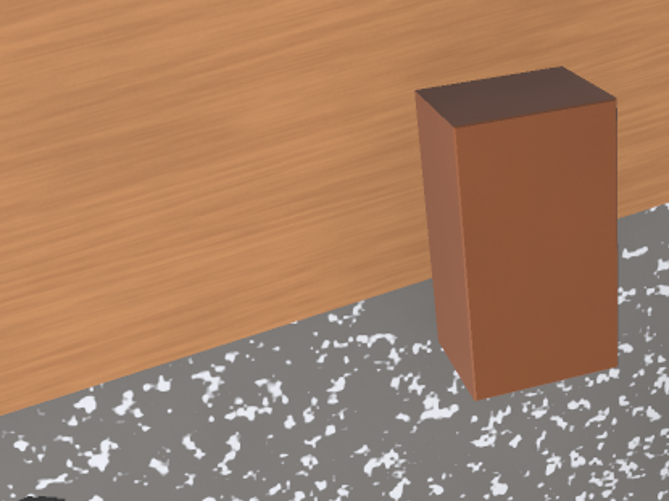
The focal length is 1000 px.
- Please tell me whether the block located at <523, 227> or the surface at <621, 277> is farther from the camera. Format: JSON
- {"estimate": "surface at <621, 277>"}
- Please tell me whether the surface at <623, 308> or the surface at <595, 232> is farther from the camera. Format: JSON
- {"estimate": "surface at <623, 308>"}
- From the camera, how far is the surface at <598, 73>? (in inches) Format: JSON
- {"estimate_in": 9.7}
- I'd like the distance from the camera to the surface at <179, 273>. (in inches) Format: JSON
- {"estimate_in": 9.7}
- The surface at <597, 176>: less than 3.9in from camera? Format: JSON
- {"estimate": false}
